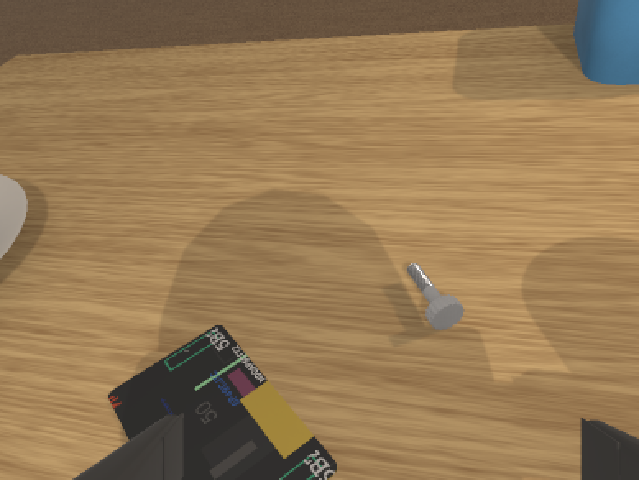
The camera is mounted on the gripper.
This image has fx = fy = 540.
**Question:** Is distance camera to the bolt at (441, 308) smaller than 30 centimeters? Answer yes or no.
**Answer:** Yes.

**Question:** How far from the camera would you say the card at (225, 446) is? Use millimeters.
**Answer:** Depth: 196 millimeters.

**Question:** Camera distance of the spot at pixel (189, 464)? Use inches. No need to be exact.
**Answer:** About 8 inches.

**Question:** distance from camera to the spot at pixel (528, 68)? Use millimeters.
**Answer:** Close to 380 millimeters.

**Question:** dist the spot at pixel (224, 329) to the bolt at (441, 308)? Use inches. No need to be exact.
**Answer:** 4 inches or so.

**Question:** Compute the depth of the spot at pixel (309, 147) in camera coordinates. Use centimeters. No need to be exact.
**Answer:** Looks like 34 centimeters.

